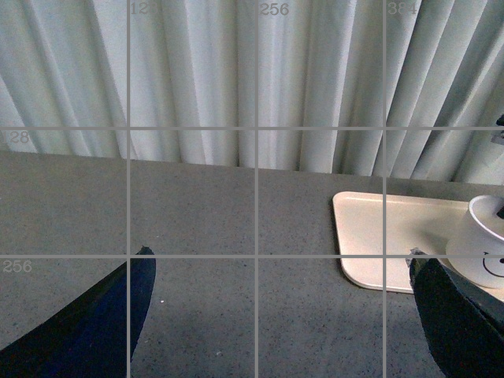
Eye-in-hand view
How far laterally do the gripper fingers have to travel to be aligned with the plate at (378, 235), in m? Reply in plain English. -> 0.189 metres to the right, approximately.
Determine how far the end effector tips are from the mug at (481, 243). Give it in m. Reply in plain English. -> About 0.368 metres.
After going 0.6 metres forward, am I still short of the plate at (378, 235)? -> no
